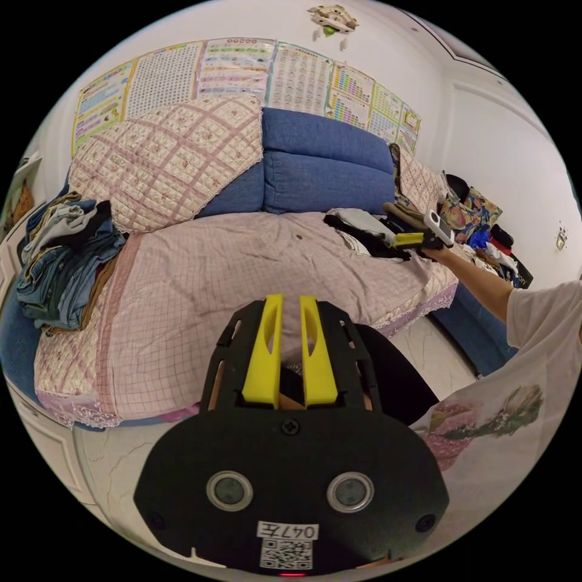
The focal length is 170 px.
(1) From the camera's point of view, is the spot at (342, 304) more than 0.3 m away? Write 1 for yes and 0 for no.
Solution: 1
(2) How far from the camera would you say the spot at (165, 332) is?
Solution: Looks like 0.390 m.
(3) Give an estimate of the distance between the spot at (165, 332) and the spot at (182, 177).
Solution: Roughly 0.798 m.
